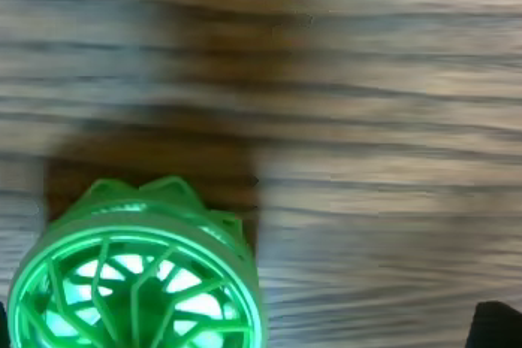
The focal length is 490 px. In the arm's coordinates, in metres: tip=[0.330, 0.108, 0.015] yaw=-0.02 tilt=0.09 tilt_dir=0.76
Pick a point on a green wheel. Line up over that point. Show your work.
Green wheel: pixel (139, 323)
Going straight down, the gripper lands at: (229, 329)
Offset right in the picture ≈ -0.016 m
Offset up in the picture ≈ 0.006 m
Picture right, in the arm's axes = (cos(yaw), sin(yaw)) = (cos(-0.02), sin(-0.02)) = (1.000, -0.020)
Picture up, in the arm's axes = (-sin(yaw), cos(yaw)) = (0.020, 1.000)
Move = offset right · picture right + offset up · picture up = -0.016 · (1.000, -0.020) + 0.006 · (0.020, 1.000) = (-0.016, 0.006) m
Target = tip + move = (0.330, 0.108) + (-0.016, 0.006) = (0.314, 0.114) m
Distance to move = √((-0.016)² + 0.006²) = 0.017 m
Lined up to begin with (within 0.02 m)? 0.017 < 0.02, so yes
